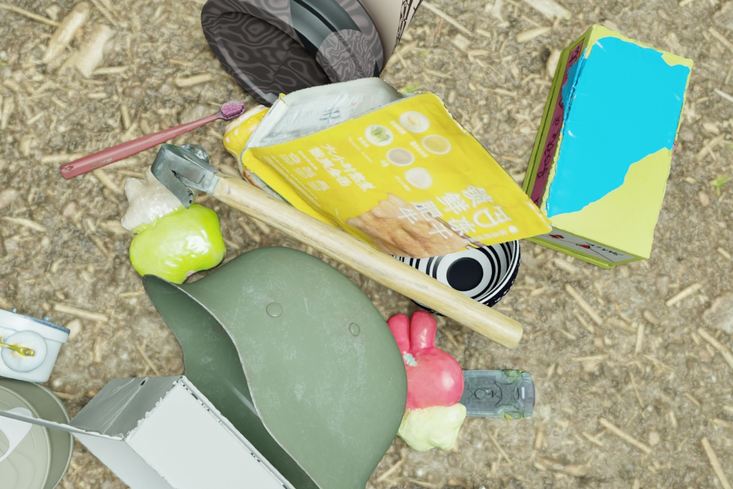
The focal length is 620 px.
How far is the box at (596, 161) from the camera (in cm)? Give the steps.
Edges: (634, 39), (571, 256)
True size ~ 23.3 cm
Size in the image = sqrt((634 - 571)**2 + (256 - 39)**2) = 226 px
Distance from the camera = focal length * true size / size in the image = 620 * 23.3 / 226 = 63.9 cm
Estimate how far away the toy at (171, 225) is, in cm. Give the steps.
Edges: (149, 170), (149, 274)
True size ~ 10.0 cm
Size in the image = 274 - 170 = 104 px
Distance from the camera = focal length * true size / size in the image = 620 * 10.0 / 104 = 59.6 cm
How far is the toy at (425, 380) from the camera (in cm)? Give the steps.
Edges: (420, 310), (433, 448)
True size ~ 13.3 cm
Size in the image = sqrt((433 - 420)**2 + (448 - 310)**2) = 139 px
Distance from the camera = focal length * true size / size in the image = 620 * 13.3 / 139 = 59.3 cm
